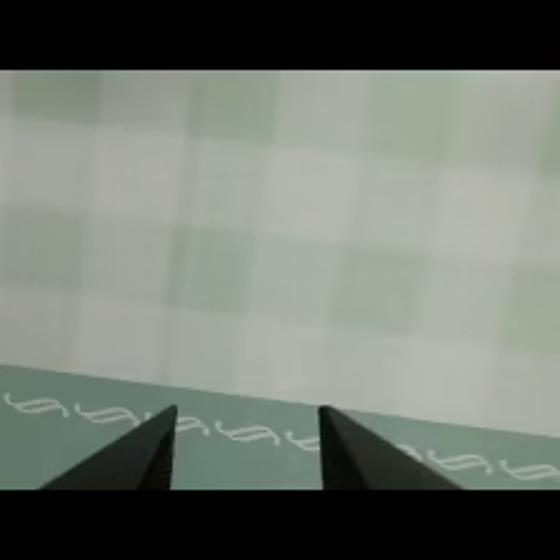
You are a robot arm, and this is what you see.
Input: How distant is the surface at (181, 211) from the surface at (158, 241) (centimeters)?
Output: That's roughly 1.8 cm.
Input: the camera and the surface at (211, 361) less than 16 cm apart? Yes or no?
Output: no
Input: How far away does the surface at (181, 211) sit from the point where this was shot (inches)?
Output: The depth is 10.7 in.
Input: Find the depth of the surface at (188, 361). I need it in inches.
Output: I'd estimate 11.1 in.
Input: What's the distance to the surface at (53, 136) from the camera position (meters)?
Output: That's 0.268 m.
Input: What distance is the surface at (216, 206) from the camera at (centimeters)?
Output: 27.2 cm from the camera.
